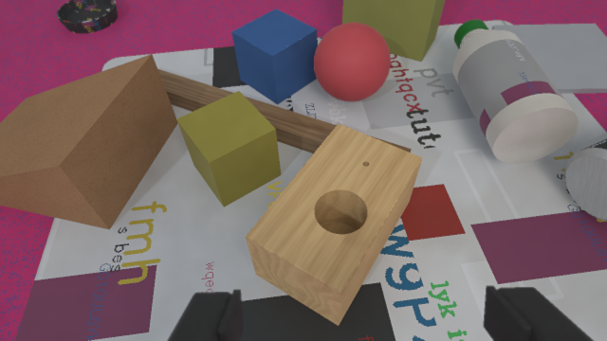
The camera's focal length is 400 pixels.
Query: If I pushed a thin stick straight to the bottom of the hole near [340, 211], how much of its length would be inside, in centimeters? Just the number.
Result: 3.8
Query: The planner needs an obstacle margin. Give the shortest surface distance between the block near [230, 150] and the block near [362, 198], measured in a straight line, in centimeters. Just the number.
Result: 3.4
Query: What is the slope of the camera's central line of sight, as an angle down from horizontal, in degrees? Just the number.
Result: 51
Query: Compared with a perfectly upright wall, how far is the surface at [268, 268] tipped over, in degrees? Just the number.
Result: 0
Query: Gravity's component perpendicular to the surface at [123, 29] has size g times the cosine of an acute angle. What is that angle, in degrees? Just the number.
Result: 0
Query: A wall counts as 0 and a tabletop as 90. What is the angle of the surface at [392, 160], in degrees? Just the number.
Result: 90
